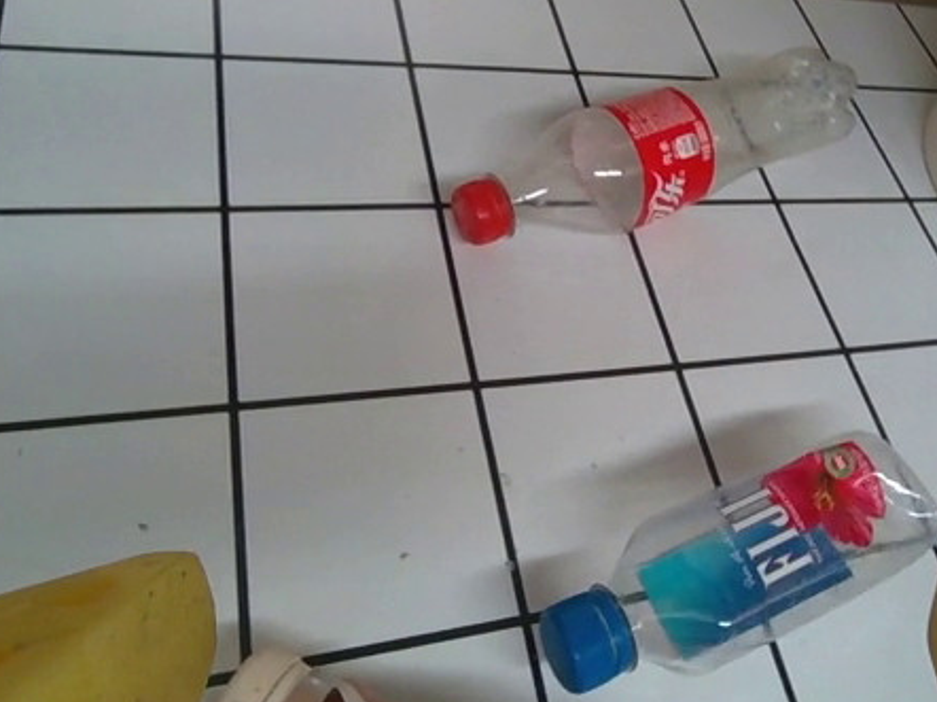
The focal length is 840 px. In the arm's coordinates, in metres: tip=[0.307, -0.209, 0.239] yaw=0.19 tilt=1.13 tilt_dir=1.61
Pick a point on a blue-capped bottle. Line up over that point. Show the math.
Blue-capped bottle: at (736, 567)
Going straight down, the gripper lands: below the image
Offset right in the image ≈ 0.116 m
Offset up in the image ≈ 0.070 m
Image right, in the arm's axes = (cos(yaw), sin(yaw)) = (cos(0.19), sin(0.19)) = (0.982, 0.189)
Image up, in the arm's axes = (-sin(yaw), cos(yaw)) = (-0.189, 0.982)
Move = offset right · image right + offset up · image up = 0.116 · (0.982, 0.189) + 0.070 · (-0.189, 0.982) = (0.101, 0.091) m
New position = tip + move = (0.307, -0.209) + (0.101, 0.091) = (0.408, -0.118) m
Distance to move = √(0.101² + 0.091²) = 0.136 m
Lined up before the move (within 0.02 m)? 0.136 ≥ 0.02, so no
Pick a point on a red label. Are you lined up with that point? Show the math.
Red label: at (670, 128)
Going straight down, the gripper lands: below the image
Offset right in the image ≈ 0.104 m
Offset up in the image ≈ 0.281 m
Image right, in the arm's axes = (cos(yaw), sin(yaw)) = (cos(0.19), sin(0.19)) = (0.982, 0.189)
Image up, in the arm's axes = (-sin(yaw), cos(yaw)) = (-0.189, 0.982)
Move = offset right · image right + offset up · image up = 0.104 · (0.982, 0.189) + 0.281 · (-0.189, 0.982) = (0.049, 0.296) m
New position = tip + move = (0.307, -0.209) + (0.049, 0.296) = (0.356, 0.087) m
Distance to move = √(0.049² + 0.296²) = 0.300 m
Lined up (within 0.02 m)? 0.300 ≥ 0.02, so no
